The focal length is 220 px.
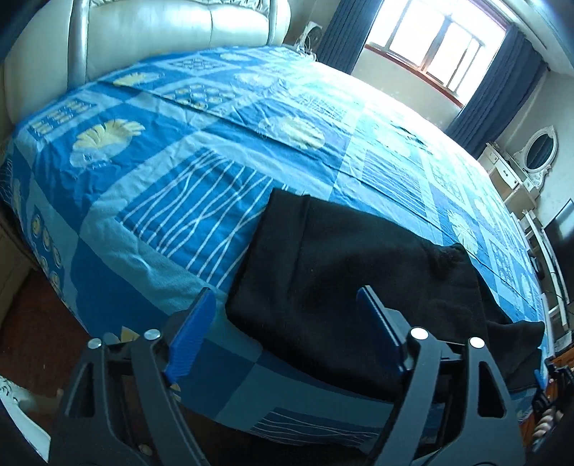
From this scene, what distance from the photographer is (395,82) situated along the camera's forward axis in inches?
86.42

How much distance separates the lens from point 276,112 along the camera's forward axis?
16.40 inches

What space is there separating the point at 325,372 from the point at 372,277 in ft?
0.32

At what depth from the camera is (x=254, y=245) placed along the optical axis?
0.20 meters

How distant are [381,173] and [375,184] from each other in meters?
0.06

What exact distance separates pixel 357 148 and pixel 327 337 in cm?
39.1

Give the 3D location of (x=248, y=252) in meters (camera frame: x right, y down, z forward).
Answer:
(-0.034, 0.017, 0.195)

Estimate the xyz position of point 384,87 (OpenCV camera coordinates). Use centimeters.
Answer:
(133.0, -197.4, 231.1)

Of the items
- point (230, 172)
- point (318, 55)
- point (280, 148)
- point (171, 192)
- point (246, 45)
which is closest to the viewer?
point (171, 192)

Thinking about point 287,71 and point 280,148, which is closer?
point 280,148

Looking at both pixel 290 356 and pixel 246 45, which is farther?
pixel 246 45

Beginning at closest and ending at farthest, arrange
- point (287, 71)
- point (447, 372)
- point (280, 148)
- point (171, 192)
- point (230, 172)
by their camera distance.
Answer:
point (447, 372)
point (171, 192)
point (230, 172)
point (280, 148)
point (287, 71)

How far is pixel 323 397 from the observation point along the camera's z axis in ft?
0.52

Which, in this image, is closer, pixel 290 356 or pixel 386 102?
pixel 290 356

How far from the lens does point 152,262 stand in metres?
0.17

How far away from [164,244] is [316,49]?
306.5 cm

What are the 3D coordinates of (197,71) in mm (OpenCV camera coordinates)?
(-265, -481, 489)

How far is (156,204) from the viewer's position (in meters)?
0.20

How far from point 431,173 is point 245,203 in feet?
1.82

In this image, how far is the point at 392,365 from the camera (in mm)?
63

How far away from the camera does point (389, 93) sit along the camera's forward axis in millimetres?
2346

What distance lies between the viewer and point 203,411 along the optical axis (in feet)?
0.49

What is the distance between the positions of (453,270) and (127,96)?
0.69 m
